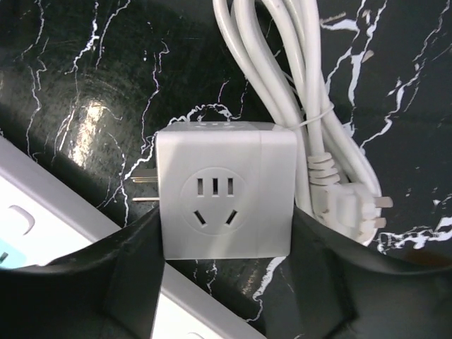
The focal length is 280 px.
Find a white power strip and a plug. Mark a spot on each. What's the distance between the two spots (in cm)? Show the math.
White power strip: at (47, 222), depth ~ 14.8 cm
Plug: at (227, 173), depth ~ 11.6 cm
Difference across the image ~ 10.1 cm
Depth difference = 14.8 - 11.6 = 3.2 cm
Distance = sqrt(difference across the image**2 + depth difference**2) = sqrt(10.1**2 + 3.2**2) = 10.6 cm
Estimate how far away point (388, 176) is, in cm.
18.2
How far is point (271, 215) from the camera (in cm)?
12.1
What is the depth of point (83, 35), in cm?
15.3
